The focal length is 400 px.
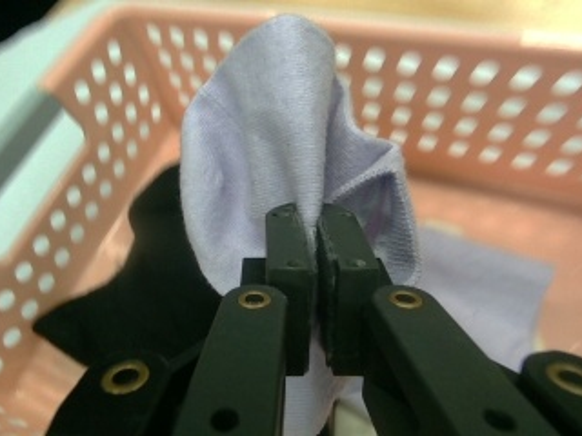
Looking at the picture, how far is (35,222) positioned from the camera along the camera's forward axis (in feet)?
0.626

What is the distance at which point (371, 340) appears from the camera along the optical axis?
0.075 meters

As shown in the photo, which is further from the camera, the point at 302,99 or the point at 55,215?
the point at 55,215

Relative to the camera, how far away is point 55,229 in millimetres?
201

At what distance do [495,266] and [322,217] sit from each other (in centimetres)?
10.1

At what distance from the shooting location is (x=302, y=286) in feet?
0.256

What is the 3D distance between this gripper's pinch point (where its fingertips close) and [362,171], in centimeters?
2.5

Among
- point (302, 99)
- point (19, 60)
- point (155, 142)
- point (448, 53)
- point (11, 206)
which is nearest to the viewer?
point (302, 99)

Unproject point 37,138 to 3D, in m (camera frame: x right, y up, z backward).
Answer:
(-0.122, 0.038, -0.184)

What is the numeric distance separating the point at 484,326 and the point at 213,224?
0.112 metres

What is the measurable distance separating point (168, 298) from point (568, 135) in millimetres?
192

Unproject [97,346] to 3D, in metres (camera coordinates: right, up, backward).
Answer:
(-0.094, -0.062, -0.187)

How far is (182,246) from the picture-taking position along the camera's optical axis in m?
0.191

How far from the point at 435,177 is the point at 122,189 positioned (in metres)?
0.181

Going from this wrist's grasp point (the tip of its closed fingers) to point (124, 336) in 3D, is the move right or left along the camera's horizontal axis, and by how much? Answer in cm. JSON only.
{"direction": "left", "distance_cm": 8.4}

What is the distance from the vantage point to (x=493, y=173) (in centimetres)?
20.3

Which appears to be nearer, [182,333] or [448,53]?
[448,53]

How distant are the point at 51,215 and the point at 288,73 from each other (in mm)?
161

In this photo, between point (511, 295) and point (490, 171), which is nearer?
point (511, 295)

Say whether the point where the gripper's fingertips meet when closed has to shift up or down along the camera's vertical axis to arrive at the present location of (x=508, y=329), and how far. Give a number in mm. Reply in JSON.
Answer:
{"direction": "down", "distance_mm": 37}

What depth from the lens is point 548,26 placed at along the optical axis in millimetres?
271

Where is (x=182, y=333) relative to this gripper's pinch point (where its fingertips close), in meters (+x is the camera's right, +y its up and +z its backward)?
(-0.055, -0.048, -0.072)

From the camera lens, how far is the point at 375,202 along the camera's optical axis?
116 millimetres

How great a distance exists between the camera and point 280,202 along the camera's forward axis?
114mm

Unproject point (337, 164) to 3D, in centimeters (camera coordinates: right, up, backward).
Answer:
(1.4, 1.6, -11.8)

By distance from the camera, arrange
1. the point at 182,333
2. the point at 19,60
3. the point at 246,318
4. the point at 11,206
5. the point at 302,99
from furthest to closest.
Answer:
the point at 19,60
the point at 11,206
the point at 182,333
the point at 302,99
the point at 246,318

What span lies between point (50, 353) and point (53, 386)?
17 mm
